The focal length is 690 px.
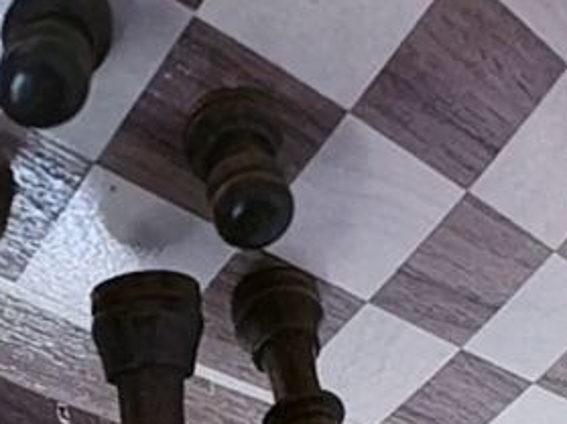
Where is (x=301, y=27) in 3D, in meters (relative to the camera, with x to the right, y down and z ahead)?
(0.003, -0.028, 0.103)

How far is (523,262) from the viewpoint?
0.141 metres

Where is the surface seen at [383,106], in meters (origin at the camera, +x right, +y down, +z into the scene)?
(0.017, -0.017, 0.113)

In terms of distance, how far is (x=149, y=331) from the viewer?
0.321ft

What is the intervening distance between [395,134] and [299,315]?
0.035m

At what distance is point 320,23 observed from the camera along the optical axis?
103 mm

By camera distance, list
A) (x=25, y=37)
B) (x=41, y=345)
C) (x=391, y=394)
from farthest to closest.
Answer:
(x=391, y=394)
(x=41, y=345)
(x=25, y=37)

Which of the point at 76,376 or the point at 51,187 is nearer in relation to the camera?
the point at 51,187

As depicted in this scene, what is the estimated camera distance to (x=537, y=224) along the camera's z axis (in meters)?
0.136

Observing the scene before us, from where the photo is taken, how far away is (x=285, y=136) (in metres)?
0.113

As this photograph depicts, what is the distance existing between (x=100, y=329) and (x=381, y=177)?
5.4 cm

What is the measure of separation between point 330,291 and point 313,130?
0.035 m

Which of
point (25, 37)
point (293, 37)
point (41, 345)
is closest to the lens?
point (25, 37)

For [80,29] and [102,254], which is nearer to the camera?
[80,29]

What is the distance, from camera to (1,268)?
11.7 centimetres

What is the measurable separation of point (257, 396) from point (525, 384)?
0.069 m

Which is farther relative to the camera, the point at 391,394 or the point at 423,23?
the point at 391,394

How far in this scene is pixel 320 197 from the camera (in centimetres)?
12.1

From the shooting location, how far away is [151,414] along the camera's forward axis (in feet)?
0.310

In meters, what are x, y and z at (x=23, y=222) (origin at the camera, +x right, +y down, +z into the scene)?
(-0.044, 0.002, 0.112)

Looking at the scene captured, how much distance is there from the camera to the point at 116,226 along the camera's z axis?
0.116 m

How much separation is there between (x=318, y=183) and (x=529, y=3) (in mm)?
48

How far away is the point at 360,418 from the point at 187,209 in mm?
73
